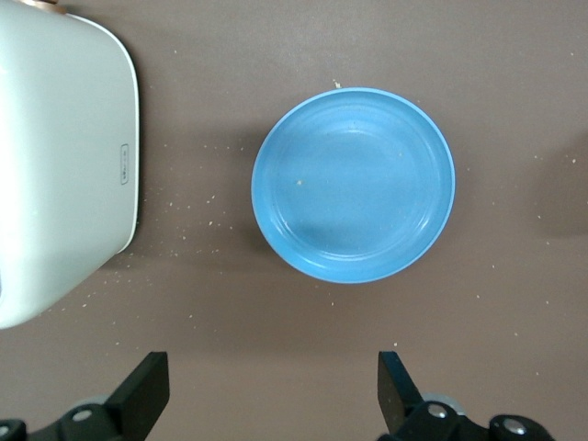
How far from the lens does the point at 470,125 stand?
347 millimetres

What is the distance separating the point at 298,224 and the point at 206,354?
217 millimetres

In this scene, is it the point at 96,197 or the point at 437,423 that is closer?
the point at 437,423

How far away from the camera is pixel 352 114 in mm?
337

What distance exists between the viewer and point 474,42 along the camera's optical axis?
0.32m

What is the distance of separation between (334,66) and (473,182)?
0.18 m

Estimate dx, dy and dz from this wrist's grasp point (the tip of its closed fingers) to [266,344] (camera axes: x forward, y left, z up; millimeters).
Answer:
(284, 28, -88)

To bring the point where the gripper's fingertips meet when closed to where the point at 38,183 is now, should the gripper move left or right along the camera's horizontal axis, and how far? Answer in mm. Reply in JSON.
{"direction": "left", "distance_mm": 152}

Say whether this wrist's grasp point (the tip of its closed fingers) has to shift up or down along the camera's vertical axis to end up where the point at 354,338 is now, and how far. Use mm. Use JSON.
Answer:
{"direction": "down", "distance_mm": 79}

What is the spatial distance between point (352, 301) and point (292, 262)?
9.8cm

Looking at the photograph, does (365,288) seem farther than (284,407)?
No

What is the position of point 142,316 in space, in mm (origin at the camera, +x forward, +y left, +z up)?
(438, 191, -114)

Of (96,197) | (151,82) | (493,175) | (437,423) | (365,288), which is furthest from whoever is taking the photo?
(365,288)

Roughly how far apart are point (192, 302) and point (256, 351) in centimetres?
10.3

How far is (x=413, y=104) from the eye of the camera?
342mm

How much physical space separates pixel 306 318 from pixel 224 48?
0.31 metres

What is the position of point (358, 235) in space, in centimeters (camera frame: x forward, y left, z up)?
(38.3, -6.6, -1.2)

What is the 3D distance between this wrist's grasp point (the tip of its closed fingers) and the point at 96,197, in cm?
20.9

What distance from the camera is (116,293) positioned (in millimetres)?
427

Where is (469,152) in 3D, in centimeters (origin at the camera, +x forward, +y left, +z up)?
(35.7, -17.3, 7.2)

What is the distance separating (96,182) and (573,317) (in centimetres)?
53.0

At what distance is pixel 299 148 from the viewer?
0.35 meters

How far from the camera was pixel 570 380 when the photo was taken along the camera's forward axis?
45.6 centimetres

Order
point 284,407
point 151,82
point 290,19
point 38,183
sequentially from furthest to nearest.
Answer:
point 284,407 > point 151,82 > point 290,19 > point 38,183

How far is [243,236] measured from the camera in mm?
396

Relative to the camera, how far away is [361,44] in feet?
1.06

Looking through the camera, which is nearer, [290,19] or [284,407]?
[290,19]
